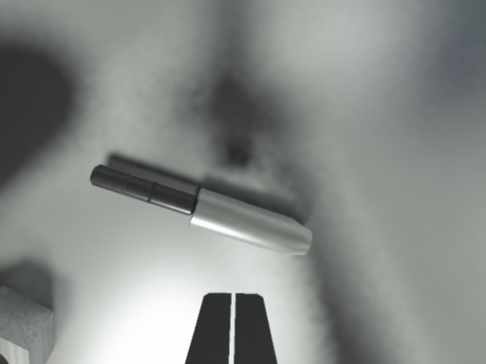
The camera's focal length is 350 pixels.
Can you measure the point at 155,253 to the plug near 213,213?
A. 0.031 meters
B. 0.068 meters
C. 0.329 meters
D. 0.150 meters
A
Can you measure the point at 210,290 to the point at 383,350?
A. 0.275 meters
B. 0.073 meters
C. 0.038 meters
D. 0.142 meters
B
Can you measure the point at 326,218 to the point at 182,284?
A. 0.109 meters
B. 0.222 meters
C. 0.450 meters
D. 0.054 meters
D
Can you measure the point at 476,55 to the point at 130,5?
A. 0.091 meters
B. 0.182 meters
A
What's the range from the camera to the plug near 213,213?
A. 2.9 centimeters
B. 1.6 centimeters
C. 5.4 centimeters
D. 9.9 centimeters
D
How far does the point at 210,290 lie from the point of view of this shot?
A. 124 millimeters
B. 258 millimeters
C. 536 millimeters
A
